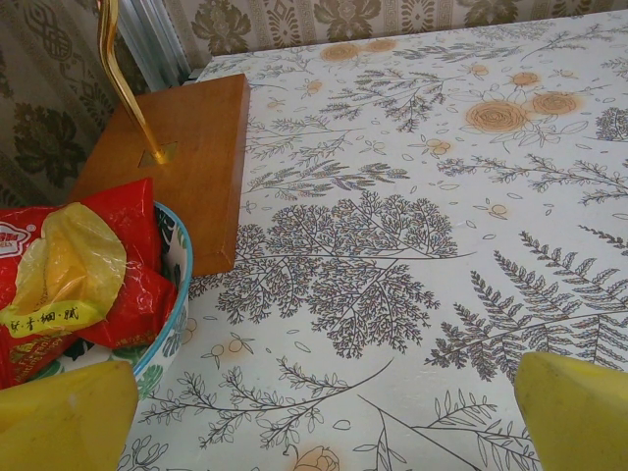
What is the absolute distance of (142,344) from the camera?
17.3cm

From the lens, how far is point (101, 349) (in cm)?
18.3

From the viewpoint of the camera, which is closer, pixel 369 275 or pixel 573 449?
pixel 573 449

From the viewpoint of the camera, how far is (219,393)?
171 millimetres

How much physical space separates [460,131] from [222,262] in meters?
0.183

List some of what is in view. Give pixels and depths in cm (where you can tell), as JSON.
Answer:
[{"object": "gold rod", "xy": [120, 80], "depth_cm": 23.8}, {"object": "bowl", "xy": [178, 285]}]

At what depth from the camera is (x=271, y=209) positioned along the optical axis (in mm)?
246

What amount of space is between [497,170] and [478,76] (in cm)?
11.8

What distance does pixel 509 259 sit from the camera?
191 mm

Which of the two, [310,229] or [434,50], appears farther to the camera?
[434,50]

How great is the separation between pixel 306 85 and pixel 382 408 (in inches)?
11.19

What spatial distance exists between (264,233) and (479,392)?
14.2 cm

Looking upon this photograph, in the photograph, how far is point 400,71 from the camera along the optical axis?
0.334m

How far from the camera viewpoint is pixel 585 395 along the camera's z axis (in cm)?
7.0

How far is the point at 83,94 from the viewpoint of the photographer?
36.0cm

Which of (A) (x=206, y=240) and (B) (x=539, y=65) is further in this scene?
(B) (x=539, y=65)

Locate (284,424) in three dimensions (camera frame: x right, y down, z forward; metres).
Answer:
(-0.014, 0.078, 0.158)

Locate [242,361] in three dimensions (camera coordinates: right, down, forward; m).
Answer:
(-0.035, 0.059, 0.180)
